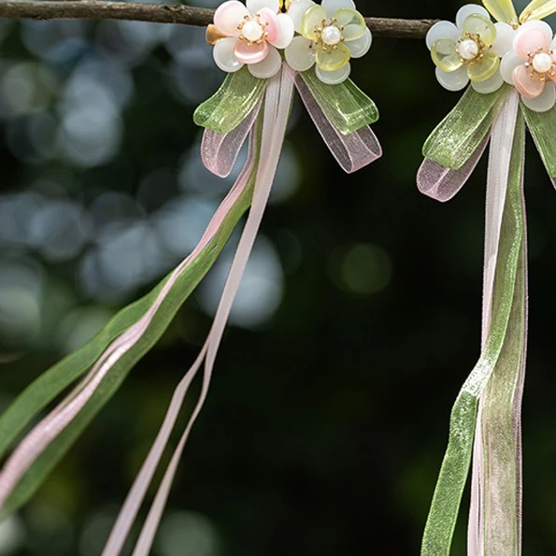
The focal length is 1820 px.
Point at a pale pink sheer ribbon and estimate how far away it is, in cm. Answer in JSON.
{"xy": [338, 141], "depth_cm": 54.8}
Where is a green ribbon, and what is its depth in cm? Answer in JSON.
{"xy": [463, 128], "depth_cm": 54.6}
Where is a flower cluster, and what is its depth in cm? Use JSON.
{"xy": [514, 49], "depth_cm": 53.6}
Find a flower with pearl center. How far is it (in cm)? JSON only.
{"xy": [327, 36], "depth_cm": 53.3}
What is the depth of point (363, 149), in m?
0.545
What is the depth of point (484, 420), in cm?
52.5
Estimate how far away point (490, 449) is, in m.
0.524
